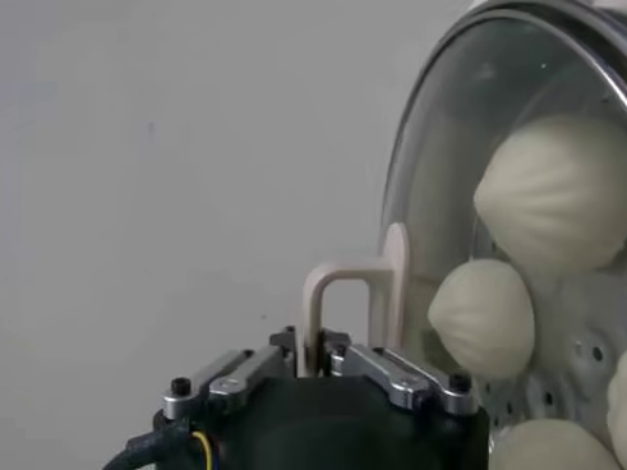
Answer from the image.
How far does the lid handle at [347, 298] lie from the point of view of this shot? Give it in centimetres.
around 51 centimetres

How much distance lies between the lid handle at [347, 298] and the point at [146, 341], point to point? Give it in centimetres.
around 25 centimetres

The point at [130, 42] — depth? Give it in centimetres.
around 46 centimetres

